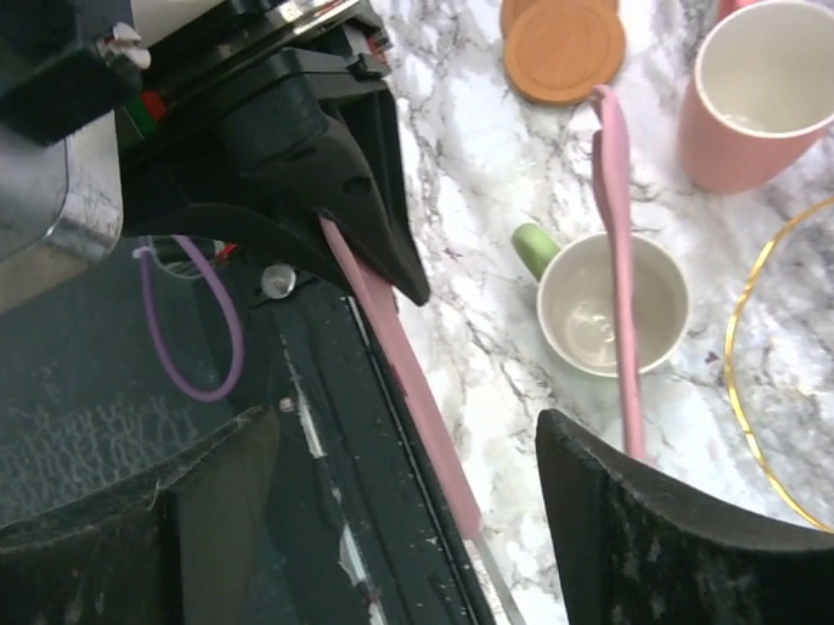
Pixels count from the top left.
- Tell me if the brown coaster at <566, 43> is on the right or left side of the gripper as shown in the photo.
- Right.
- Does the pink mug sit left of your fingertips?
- No.
